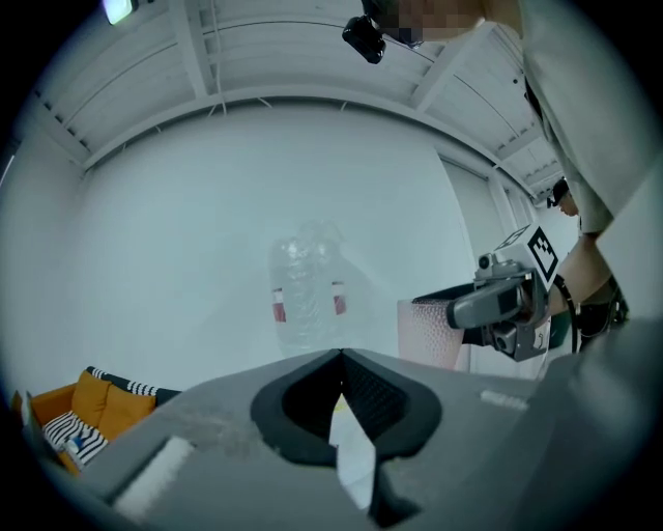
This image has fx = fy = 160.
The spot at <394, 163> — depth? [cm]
109.8 cm

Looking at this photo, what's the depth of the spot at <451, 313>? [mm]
114 mm

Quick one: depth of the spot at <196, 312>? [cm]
63.7 cm

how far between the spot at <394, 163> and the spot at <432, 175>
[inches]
16.8 in

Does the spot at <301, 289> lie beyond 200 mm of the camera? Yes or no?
Yes

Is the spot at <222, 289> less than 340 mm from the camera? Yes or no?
No

